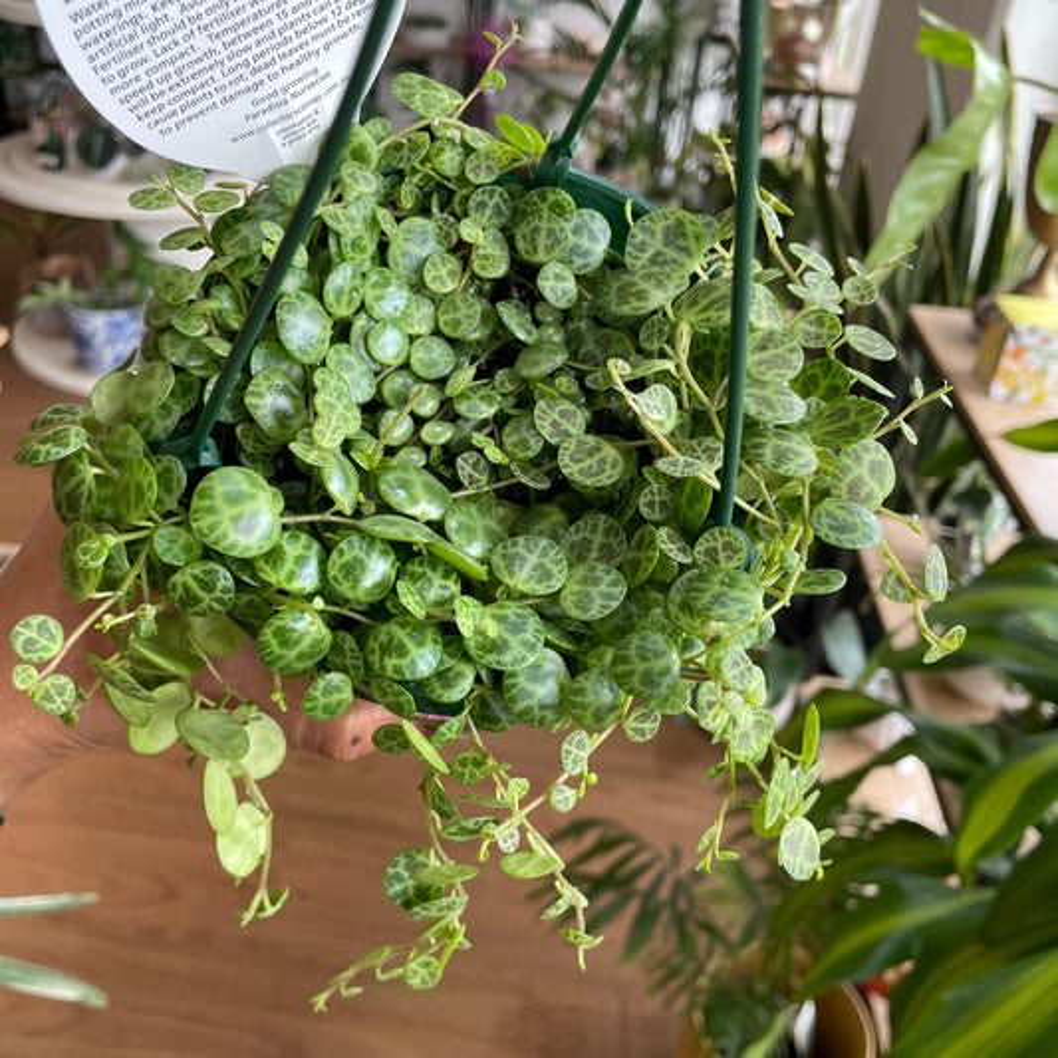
camera range to the hanging plant basket (mm): 336
camera range to the round green leaf seen at 715,598 (mm): 314
the hanging plant basket_width (mm): 173
